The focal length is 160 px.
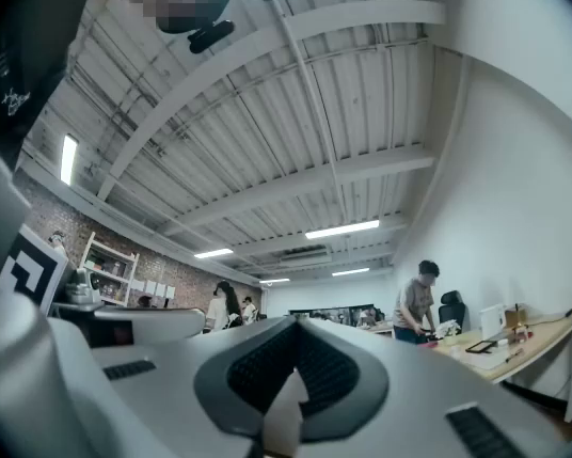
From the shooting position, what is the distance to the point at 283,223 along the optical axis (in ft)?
11.621

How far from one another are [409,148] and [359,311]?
5151mm

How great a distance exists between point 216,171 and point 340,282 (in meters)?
4.764

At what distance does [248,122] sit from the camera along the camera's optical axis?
1676 mm

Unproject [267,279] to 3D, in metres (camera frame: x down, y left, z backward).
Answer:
(1.809, 0.689, -5.662)

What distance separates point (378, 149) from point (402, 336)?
2374mm

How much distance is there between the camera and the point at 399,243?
3602mm

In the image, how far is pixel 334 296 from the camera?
4878 millimetres

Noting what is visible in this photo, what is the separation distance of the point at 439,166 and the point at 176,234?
5522mm

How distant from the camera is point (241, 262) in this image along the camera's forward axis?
5400 mm

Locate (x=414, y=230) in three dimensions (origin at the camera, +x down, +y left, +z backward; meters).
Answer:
(0.001, -2.721, -2.832)

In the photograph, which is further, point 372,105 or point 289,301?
point 289,301

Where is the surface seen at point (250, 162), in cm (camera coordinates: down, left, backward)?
(-93.3, 51.0, -218.2)

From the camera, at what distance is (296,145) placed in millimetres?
1933

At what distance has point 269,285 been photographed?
592.6cm

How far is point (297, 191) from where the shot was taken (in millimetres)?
2227

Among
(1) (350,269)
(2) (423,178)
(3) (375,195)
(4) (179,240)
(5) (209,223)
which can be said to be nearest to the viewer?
(2) (423,178)

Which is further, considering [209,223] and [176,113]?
[209,223]

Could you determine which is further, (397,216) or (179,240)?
(179,240)

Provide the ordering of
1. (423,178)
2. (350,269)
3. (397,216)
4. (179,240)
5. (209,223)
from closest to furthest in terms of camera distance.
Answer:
1. (423,178)
2. (397,216)
3. (209,223)
4. (179,240)
5. (350,269)

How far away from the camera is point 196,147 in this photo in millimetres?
1934

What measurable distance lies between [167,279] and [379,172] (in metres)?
5.137

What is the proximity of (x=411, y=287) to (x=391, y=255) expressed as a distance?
11.998 ft
